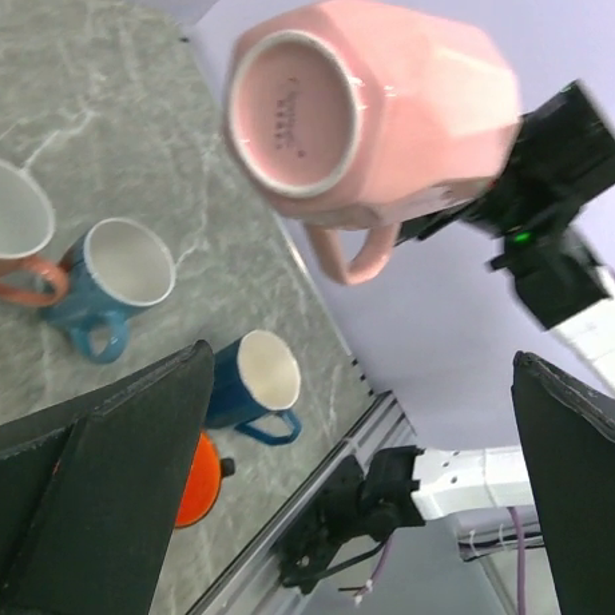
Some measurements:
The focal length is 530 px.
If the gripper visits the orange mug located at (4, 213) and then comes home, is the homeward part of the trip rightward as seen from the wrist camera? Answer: yes
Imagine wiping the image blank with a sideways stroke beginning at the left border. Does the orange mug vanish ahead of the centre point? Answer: yes
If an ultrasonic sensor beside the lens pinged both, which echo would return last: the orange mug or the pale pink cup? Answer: the orange mug
